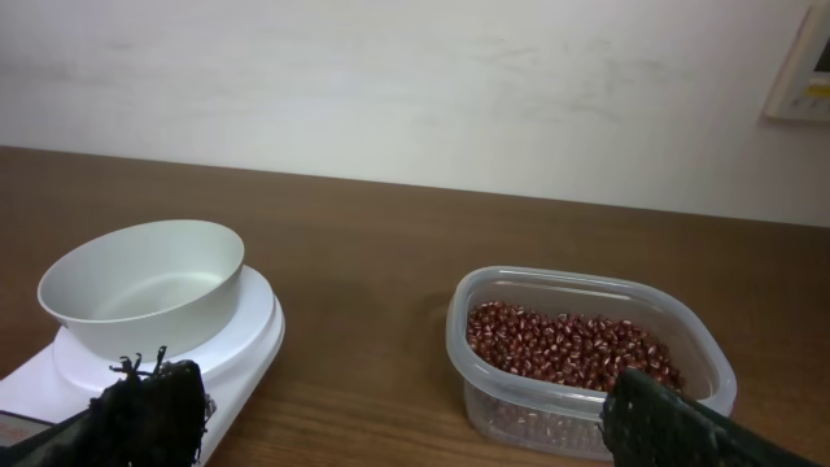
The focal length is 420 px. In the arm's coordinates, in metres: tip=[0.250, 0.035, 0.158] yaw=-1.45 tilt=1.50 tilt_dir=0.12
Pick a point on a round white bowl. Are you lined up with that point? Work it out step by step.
Round white bowl: pixel (139, 291)
Going straight down, the gripper lands: below the picture
Error right in the picture ≈ -0.207 m
Error up in the picture ≈ 0.190 m
Picture right, in the arm's axes = (cos(yaw), sin(yaw)) = (cos(-1.45), sin(-1.45)) = (0.121, -0.993)
Picture up, in the arm's axes = (-sin(yaw), cos(yaw)) = (0.993, 0.121)
Move = error right × picture right + error up × picture up = -0.207 × (0.121, -0.993) + 0.190 × (0.993, 0.121) = (0.164, 0.229) m
New position = tip + move = (0.250, 0.035) + (0.164, 0.229) = (0.414, 0.264) m
Distance to move = √(0.164² + 0.229²) = 0.282 m
Lined up (within 0.02 m)? 0.282 ≥ 0.02, so no
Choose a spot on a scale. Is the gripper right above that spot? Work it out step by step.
Scale: pixel (49, 388)
Going straight down, the gripper lands: below the picture
Error right in the picture ≈ -0.227 m
Error up in the picture ≈ 0.115 m
Picture right, in the arm's axes = (cos(yaw), sin(yaw)) = (cos(-1.45), sin(-1.45)) = (0.121, -0.993)
Picture up, in the arm's axes = (-sin(yaw), cos(yaw)) = (0.993, 0.121)
Move = error right × picture right + error up × picture up = -0.227 × (0.121, -0.993) + 0.115 × (0.993, 0.121) = (0.087, 0.239) m
New position = tip + move = (0.250, 0.035) + (0.087, 0.239) = (0.337, 0.274) m
Distance to move = √(0.087² + 0.239²) = 0.254 m
Lined up (within 0.02 m)? 0.254 ≥ 0.02, so no
